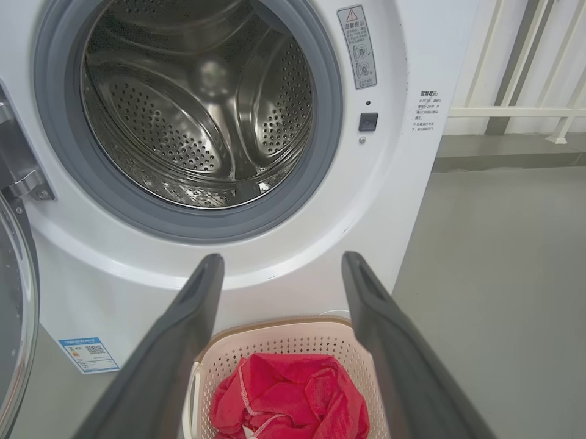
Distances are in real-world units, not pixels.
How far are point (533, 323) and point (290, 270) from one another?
1.913 ft

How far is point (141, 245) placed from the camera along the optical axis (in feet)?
1.322

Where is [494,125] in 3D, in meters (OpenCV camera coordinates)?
(1.007, -0.467, 1.501)

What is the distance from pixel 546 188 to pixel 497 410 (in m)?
1.009

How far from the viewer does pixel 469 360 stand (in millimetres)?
582

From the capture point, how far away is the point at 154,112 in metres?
0.599

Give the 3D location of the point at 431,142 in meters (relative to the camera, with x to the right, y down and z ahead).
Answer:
(0.169, -0.094, 0.368)

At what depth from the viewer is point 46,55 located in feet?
0.836

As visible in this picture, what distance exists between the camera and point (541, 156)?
1.303 m

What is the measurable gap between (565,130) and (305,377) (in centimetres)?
172.0

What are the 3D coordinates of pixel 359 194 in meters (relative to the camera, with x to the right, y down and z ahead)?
(0.090, -0.033, 0.412)

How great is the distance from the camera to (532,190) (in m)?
1.143

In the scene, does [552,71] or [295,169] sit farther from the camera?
[552,71]

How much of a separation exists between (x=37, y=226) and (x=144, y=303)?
176 mm

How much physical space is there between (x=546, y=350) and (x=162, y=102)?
925 mm

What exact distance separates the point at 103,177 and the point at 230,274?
219mm

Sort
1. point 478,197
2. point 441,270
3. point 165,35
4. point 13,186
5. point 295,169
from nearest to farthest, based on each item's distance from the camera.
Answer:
point 13,186
point 295,169
point 165,35
point 441,270
point 478,197

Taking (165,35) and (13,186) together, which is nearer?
(13,186)

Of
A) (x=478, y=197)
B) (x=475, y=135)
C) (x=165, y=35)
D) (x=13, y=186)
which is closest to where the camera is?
(x=13, y=186)

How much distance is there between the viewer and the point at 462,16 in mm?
292

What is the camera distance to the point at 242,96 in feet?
1.976

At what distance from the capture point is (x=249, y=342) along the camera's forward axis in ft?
1.627

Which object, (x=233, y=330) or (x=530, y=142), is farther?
(x=530, y=142)
